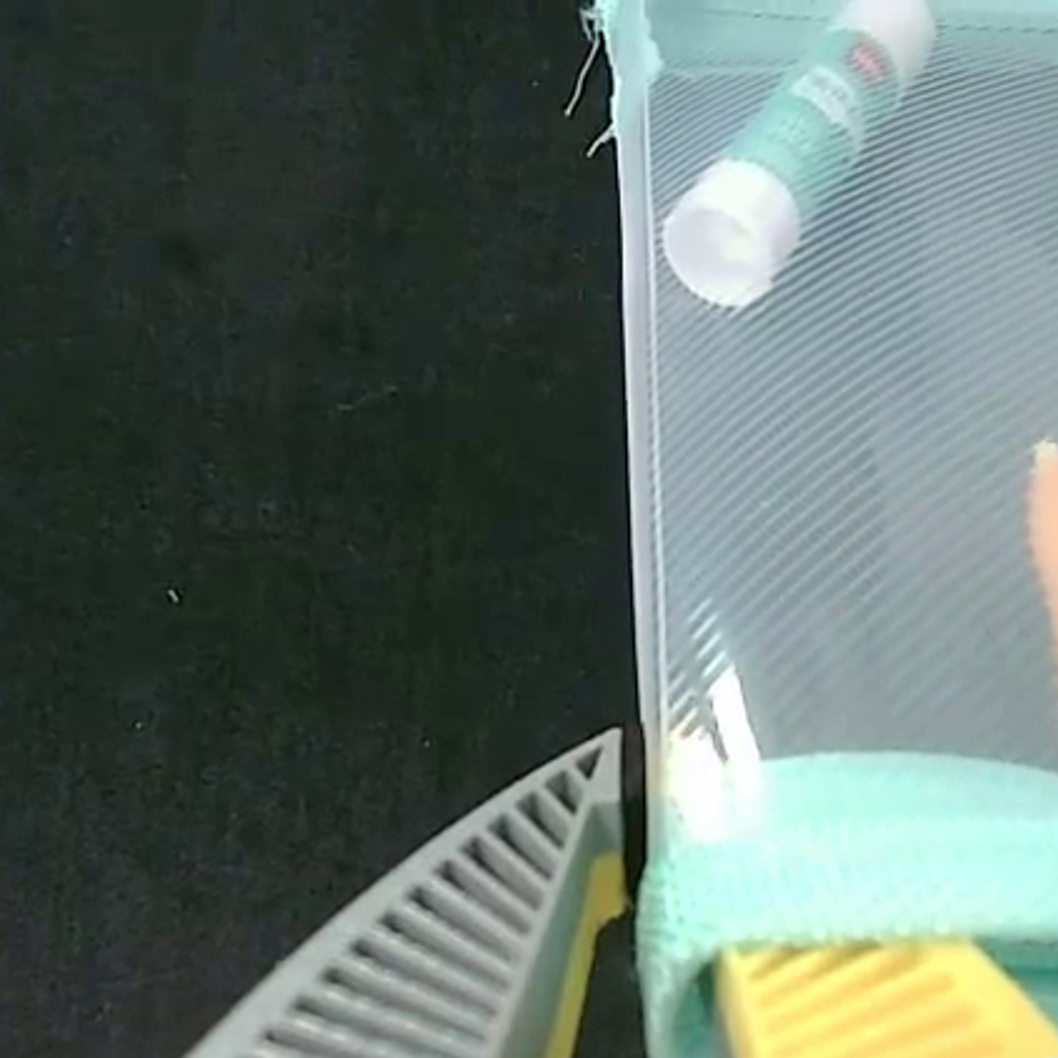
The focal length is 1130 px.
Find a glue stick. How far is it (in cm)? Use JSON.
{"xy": [789, 138], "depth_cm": 20.4}
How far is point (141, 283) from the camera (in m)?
0.233
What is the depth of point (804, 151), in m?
0.204
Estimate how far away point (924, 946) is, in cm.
9.6
